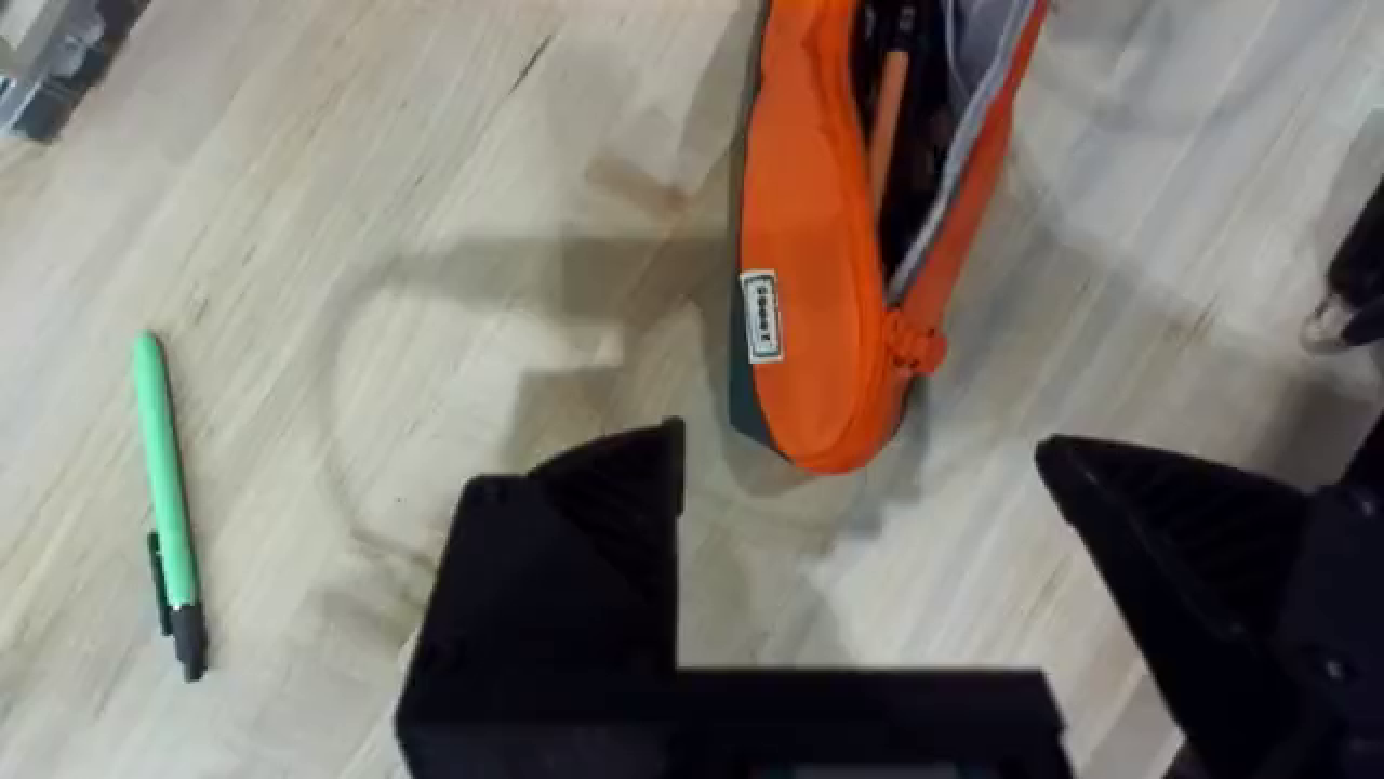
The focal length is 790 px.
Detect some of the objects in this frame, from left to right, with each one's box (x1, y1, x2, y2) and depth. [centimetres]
- green pen: [132, 331, 208, 682], 32.5 cm
- orange pencil case: [731, 0, 1047, 472], 29.1 cm
- brown pencil: [869, 4, 915, 212], 32.9 cm

